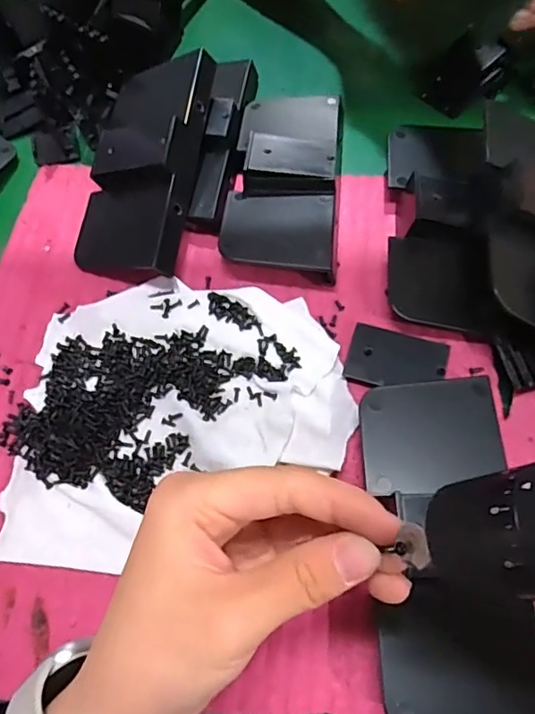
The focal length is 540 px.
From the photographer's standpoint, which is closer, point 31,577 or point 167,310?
point 31,577

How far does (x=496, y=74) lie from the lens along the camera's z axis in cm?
41.2

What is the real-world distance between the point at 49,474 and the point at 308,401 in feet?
0.481

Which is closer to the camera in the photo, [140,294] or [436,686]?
[436,686]

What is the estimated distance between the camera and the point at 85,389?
31.5 centimetres

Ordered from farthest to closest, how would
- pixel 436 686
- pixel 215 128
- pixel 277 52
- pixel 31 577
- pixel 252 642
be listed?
1. pixel 277 52
2. pixel 215 128
3. pixel 31 577
4. pixel 436 686
5. pixel 252 642

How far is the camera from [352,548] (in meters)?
0.188

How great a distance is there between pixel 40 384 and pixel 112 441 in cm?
6.1

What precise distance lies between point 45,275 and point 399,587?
11.31 inches

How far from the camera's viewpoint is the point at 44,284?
1.158 ft

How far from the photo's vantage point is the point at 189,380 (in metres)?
0.313

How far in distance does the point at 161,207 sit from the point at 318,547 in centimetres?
23.2

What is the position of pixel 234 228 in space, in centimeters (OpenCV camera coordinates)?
(-2.1, -8.1, 34.3)

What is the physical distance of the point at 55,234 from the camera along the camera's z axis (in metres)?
0.369

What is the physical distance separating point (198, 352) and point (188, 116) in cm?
15.9

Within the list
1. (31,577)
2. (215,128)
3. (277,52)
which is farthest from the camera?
(277,52)

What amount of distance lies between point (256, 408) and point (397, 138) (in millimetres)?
214

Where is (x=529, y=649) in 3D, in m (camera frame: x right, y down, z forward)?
(0.111, 0.124, 0.230)

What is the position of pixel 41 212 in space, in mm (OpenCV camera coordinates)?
(-159, -101, 381)

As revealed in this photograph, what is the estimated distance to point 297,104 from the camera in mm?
408

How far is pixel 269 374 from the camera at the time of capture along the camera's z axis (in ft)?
1.028

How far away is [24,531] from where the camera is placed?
28.4 cm

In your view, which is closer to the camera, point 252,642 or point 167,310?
point 252,642
